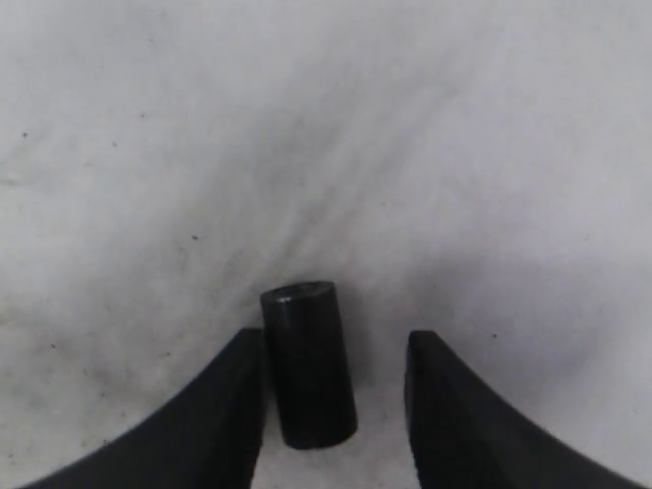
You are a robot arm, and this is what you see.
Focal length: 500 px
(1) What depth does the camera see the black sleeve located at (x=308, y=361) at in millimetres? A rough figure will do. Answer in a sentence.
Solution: The camera is separated from the black sleeve located at (x=308, y=361) by 112 mm.
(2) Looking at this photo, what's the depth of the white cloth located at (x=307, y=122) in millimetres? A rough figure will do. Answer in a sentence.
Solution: Measured from the camera, the white cloth located at (x=307, y=122) is 126 mm away.
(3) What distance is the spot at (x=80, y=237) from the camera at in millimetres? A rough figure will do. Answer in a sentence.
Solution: From the viewpoint of this photo, the spot at (x=80, y=237) is 119 mm away.
